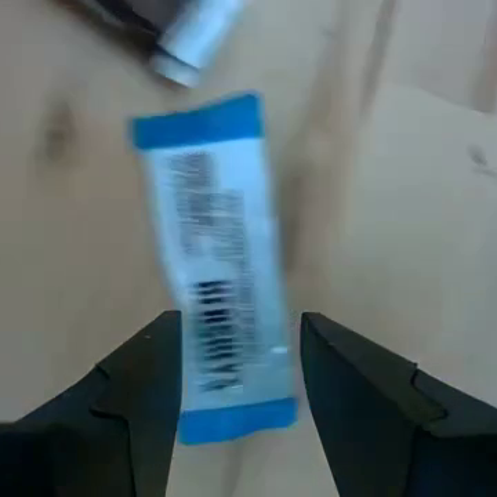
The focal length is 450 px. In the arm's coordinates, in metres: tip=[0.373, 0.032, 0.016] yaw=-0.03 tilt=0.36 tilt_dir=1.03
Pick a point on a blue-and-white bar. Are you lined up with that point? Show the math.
Blue-and-white bar: at (220, 262)
Going straight down, the gripper lands at: (234, 323)
Offset right in the image ~ -0.003 m
Offset up in the image ~ 0.016 m
Image right, in the arm's axes = (cos(yaw), sin(yaw)) = (cos(-0.03), sin(-0.03)) = (1.000, -0.030)
Image up, in the arm's axes = (-sin(yaw), cos(yaw)) = (0.030, 1.000)
Move = offset right * image right + offset up * image up = -0.003 * (1.000, -0.030) + 0.016 * (0.030, 1.000) = (-0.003, 0.016) m
Target = tip + move = (0.373, 0.032) + (-0.003, 0.016) = (0.370, 0.048) m
Length of the move = sqrt((-0.003)**2 + 0.016**2) = 0.016 m
Lined up (within 0.02 m)? 0.016 < 0.02, so yes
